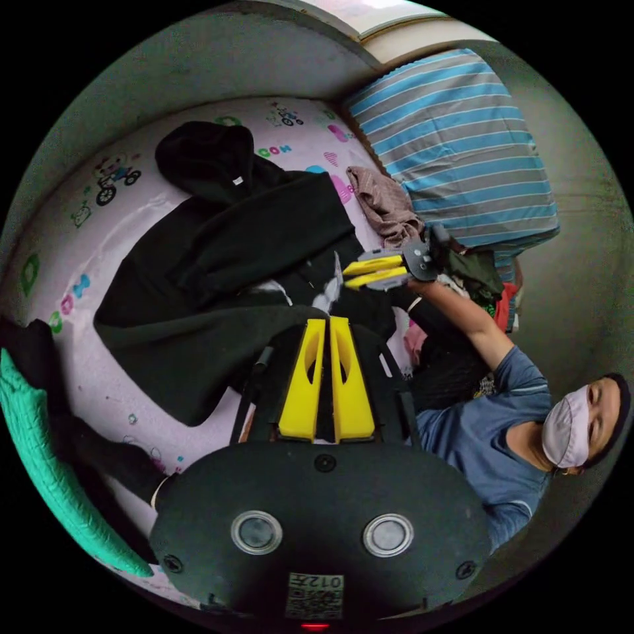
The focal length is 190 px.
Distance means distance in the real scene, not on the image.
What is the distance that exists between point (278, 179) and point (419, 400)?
0.802 m

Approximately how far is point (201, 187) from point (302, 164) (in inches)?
15.57

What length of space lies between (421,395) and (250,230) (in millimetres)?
700

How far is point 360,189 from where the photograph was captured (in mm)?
625

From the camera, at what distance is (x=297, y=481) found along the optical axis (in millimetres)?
42

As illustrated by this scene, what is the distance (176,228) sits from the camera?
0.288 meters

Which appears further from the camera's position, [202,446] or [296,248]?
[296,248]

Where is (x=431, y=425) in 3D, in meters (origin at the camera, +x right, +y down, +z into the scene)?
(0.322, 0.303, 0.433)

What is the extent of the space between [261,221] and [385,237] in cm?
59.6

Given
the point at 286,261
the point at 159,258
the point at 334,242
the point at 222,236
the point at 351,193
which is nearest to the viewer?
the point at 159,258

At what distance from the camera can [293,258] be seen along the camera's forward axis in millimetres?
453

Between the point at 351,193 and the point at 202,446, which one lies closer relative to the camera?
the point at 202,446

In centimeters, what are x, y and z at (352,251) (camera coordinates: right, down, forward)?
(11.2, -24.3, 61.7)

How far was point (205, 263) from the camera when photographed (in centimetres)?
32.1

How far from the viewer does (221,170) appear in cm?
30.3

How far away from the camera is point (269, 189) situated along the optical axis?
0.411 m

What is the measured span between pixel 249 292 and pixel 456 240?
1.248m

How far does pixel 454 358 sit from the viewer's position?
1.633ft

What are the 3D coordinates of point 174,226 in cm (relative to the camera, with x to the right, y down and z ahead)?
(-30.4, -19.8, 28.5)

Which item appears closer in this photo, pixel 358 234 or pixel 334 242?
pixel 334 242

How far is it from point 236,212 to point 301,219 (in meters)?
0.187

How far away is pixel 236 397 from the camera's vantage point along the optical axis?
0.371 meters

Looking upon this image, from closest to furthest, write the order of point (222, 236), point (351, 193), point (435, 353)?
point (222, 236), point (351, 193), point (435, 353)
